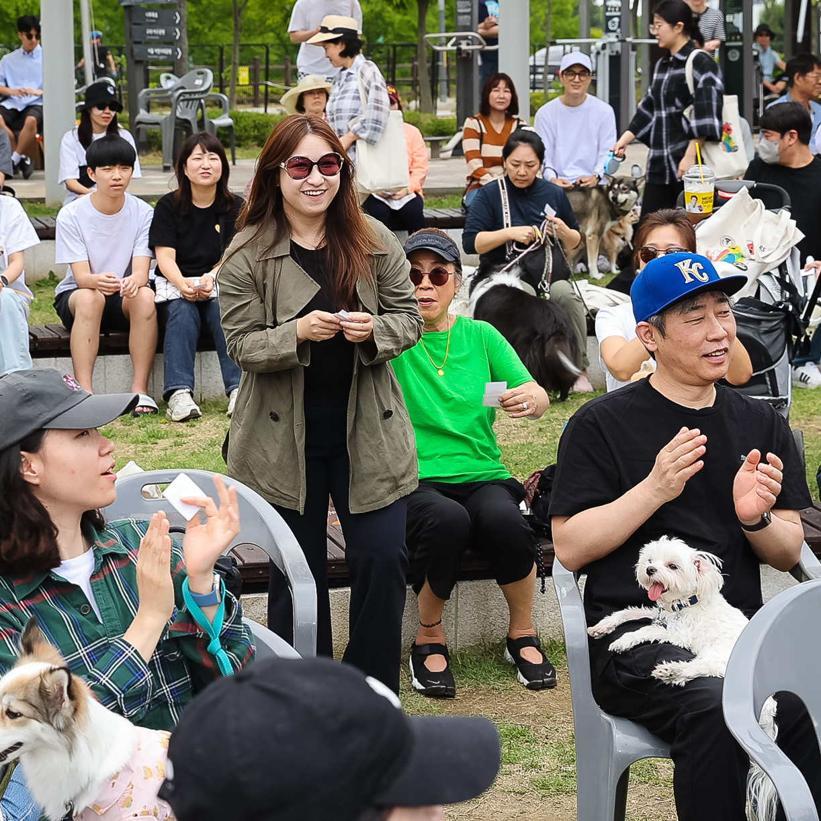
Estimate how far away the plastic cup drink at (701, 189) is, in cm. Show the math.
Opposite edges: (700, 163), (697, 214)
Physical size ≈ 29.5 cm
Size in the image = √((700 - 697)² + (214 - 163)²) = 51 px
Focal length ≈ 1470 px
Depth = focal length · physical size / size in the image = 1470 · 29.5 / 51 = 850.3 cm
